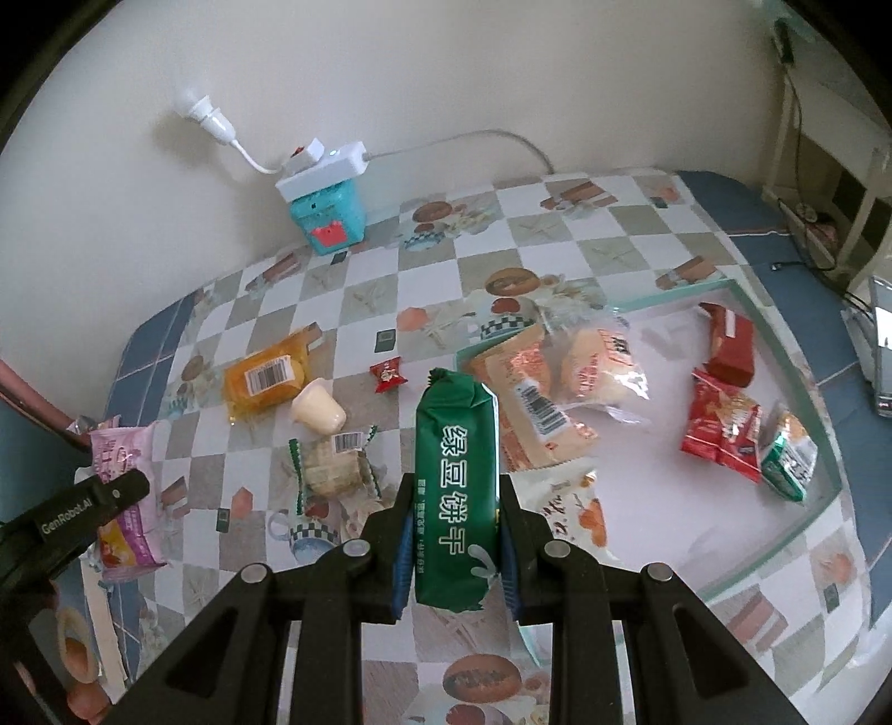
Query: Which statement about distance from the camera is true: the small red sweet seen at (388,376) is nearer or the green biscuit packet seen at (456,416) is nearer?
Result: the green biscuit packet is nearer
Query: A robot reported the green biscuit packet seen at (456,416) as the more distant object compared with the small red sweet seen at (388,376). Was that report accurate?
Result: no
